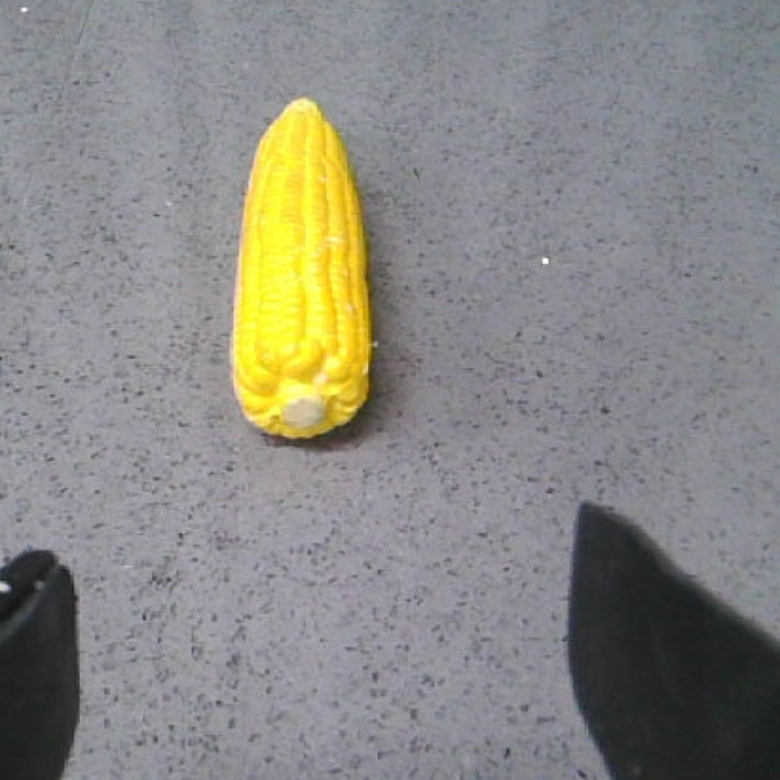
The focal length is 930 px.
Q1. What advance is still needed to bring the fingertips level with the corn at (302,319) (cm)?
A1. 19cm.

